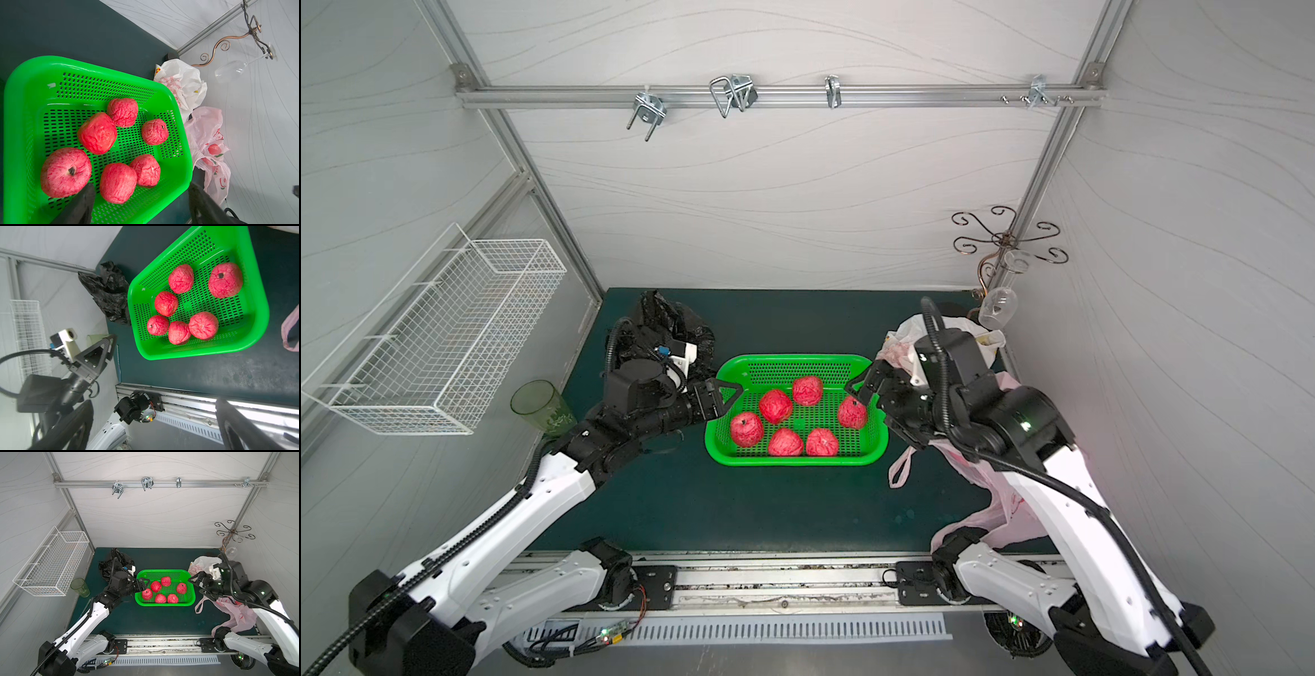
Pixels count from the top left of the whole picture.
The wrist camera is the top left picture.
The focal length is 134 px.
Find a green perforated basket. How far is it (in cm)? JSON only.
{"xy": [15, 123], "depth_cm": 14.9}
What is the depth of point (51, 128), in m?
0.248
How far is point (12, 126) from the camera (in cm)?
14.6
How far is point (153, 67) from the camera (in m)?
0.558
